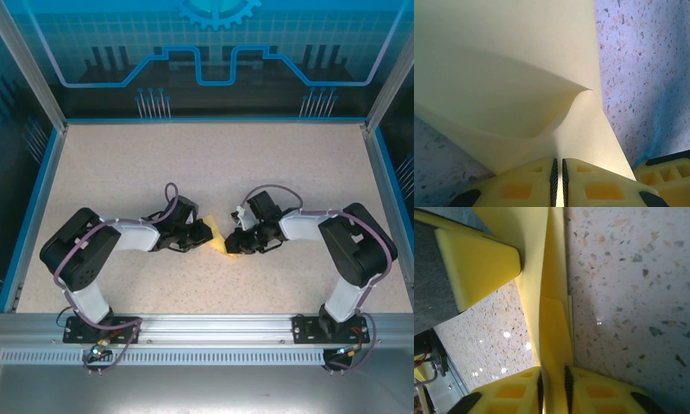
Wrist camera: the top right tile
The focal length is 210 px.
to point at the yellow paper seen at (491, 37) how must the gripper move in left right and up down
a) left: 2.1 cm and up: 5.8 cm
b) right: 2.1 cm and up: 5.8 cm
c) left: 2.1 cm and down: 5.8 cm
d) right: 2.1 cm and down: 5.8 cm

a

